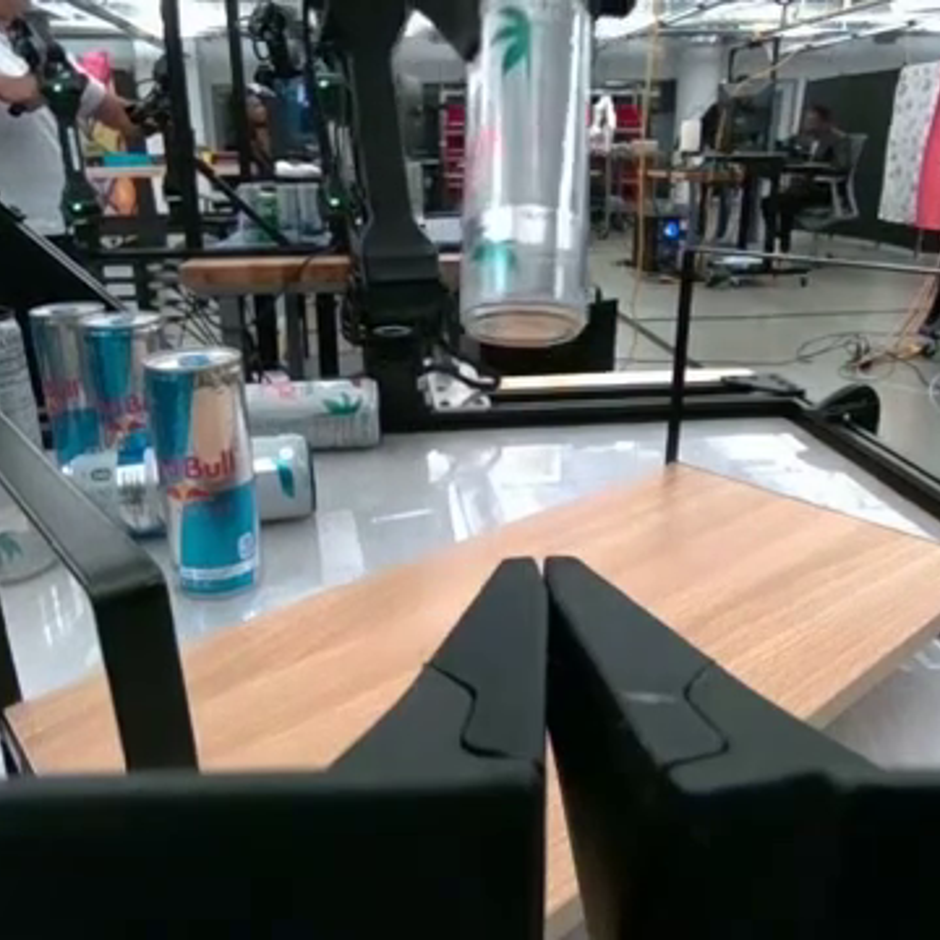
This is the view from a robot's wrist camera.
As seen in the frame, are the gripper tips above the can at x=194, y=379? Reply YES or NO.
NO
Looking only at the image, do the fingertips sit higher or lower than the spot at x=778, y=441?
lower
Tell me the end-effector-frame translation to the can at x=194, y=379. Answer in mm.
left: 150, down: 57, forward: 347
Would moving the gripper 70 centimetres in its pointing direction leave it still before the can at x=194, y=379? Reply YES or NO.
NO
